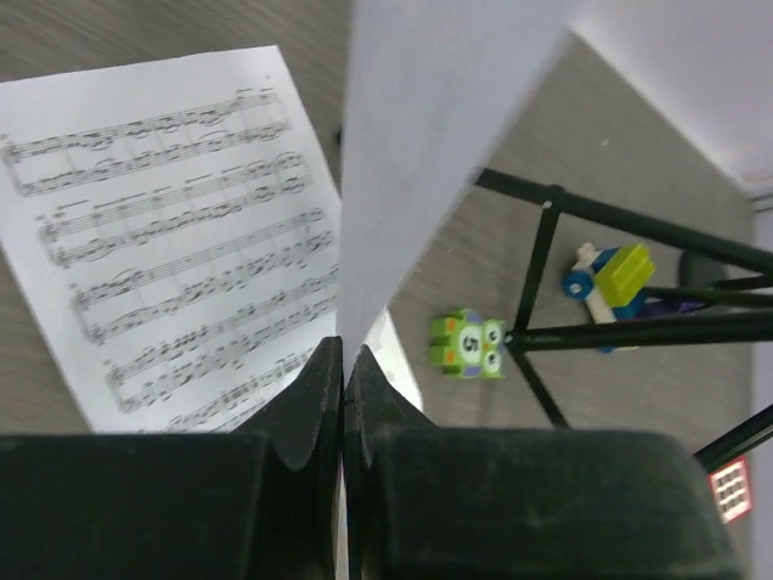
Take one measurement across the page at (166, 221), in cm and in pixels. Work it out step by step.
Real size ≈ 20.9 cm
Edges: (21, 285), (322, 154)
Size in pixels = √((322 - 21)² + (285 - 154)²) = 328 px
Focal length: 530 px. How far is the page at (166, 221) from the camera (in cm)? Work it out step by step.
Distance from the camera = focal length · real size / size in pixels = 530 · 20.9 / 328 = 33.8 cm
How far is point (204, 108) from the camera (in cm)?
33.7
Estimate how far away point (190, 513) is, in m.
0.031
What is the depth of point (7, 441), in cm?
3.4
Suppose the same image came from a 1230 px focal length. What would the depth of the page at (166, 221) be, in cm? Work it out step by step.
Distance from the camera = focal length · real size / size in pixels = 1230 · 20.9 / 328 = 78.4 cm
